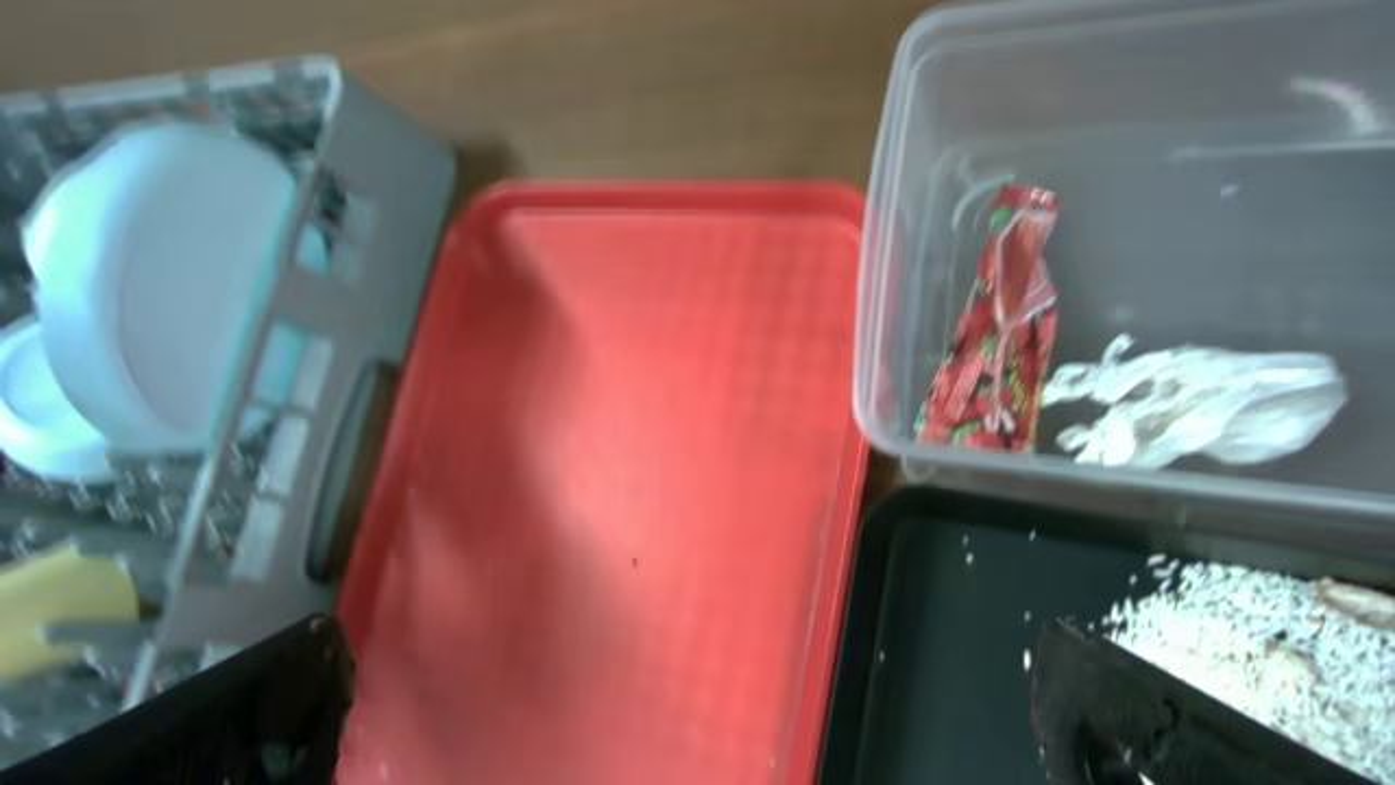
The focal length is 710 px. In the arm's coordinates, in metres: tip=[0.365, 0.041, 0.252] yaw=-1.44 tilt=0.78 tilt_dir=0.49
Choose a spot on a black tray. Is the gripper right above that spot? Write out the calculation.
Black tray: pixel (927, 711)
Spot straight below the gripper: (880, 618)
Gap right in the image: about 0.017 m
Gap up in the image: about -0.040 m
Image right, in the arm's axes = (cos(yaw), sin(yaw)) = (cos(-1.44), sin(-1.44)) = (0.130, -0.991)
Image up, in the arm's axes = (-sin(yaw), cos(yaw)) = (0.991, 0.130)
Move = gap right * image right + gap up * image up = 0.017 * (0.130, -0.991) + (-0.040) * (0.991, 0.130) = (-0.037, -0.022) m
New position = tip + move = (0.365, 0.041) + (-0.037, -0.022) = (0.328, 0.019) m
Distance to move = sqrt((-0.037)^2 + (-0.022)^2) = 0.043 m
Lined up (within 0.02 m)? 0.043 >= 0.02, so no
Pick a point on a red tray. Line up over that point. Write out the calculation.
Red tray: pixel (593, 600)
Spot straight below the gripper: (880, 618)
Gap right in the image: about -0.152 m
Gap up in the image: about 0.008 m
Image right, in the arm's axes = (cos(yaw), sin(yaw)) = (cos(-1.44), sin(-1.44)) = (0.130, -0.991)
Image up, in the arm's axes = (-sin(yaw), cos(yaw)) = (0.991, 0.130)
Move = gap right * image right + gap up * image up = -0.152 * (0.130, -0.991) + 0.008 * (0.991, 0.130) = (-0.012, 0.152) m
New position = tip + move = (0.365, 0.041) + (-0.012, 0.152) = (0.353, 0.193) m
Distance to move = sqrt((-0.012)^2 + 0.152^2) = 0.152 m
Lined up before moving (within 0.02 m)? 0.152 >= 0.02, so no
